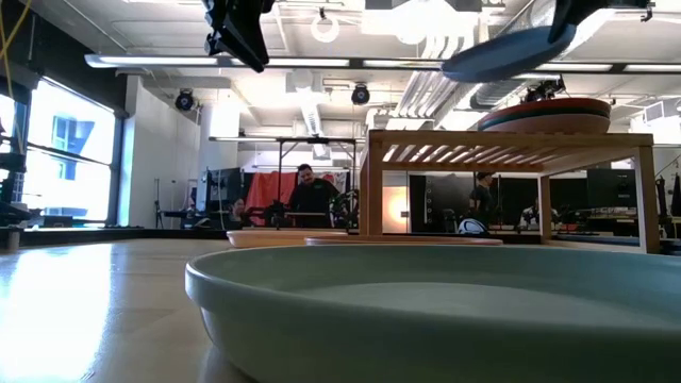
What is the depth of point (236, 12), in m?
0.458
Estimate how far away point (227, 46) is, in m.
0.513
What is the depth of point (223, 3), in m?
0.477
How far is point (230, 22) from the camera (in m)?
0.468
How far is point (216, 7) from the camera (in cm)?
48.1
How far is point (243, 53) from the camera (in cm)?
51.8
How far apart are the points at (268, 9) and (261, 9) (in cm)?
7.8
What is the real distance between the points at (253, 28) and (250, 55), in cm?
4.3
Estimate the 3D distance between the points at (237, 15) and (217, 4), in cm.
3.7
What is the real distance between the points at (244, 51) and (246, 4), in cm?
6.9
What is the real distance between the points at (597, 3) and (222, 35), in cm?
55.0
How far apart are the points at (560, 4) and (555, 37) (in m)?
0.047
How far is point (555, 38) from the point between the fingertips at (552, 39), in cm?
0.8
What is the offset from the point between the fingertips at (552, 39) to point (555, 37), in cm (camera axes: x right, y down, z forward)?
0.0, 0.1, -0.9
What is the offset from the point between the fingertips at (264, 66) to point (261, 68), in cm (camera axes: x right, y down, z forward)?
-0.7, 0.0, 0.8
